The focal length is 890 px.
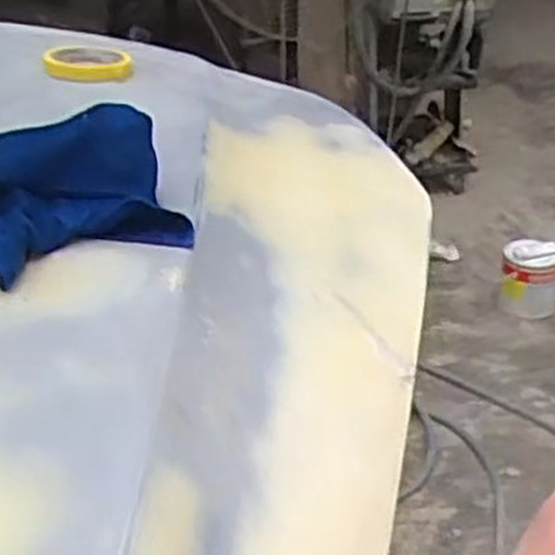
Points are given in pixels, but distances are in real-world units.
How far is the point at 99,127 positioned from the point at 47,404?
25.7cm

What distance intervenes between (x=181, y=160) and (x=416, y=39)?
2226mm

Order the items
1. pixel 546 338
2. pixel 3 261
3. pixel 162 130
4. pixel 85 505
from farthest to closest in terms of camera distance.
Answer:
pixel 546 338 → pixel 162 130 → pixel 3 261 → pixel 85 505

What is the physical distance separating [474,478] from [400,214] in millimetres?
1236

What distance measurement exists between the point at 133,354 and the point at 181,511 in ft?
0.397

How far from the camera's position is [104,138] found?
2.193 ft

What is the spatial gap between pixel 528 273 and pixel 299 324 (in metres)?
1.831

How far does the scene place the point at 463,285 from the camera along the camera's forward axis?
2.531 meters

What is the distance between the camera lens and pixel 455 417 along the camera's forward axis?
2.020 metres

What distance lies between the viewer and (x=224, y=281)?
63.4cm

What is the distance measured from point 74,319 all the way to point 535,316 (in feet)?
6.294

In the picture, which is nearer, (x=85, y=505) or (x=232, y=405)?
(x=85, y=505)

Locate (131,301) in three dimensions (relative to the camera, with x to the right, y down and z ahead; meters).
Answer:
(-0.097, 0.016, 0.586)

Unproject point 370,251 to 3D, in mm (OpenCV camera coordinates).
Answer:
(75, -21, 717)

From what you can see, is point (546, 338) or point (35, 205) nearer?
point (35, 205)

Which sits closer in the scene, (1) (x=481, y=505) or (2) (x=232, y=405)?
(2) (x=232, y=405)

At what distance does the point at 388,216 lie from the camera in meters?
0.769

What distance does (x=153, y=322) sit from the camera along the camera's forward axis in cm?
57.4

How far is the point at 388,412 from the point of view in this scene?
56.3 cm

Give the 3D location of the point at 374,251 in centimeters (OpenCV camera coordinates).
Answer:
(7.8, -2.1, 71.5)

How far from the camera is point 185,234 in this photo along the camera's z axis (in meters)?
0.653

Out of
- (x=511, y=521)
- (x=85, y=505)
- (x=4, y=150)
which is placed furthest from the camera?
(x=511, y=521)

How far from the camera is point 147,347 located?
554 millimetres
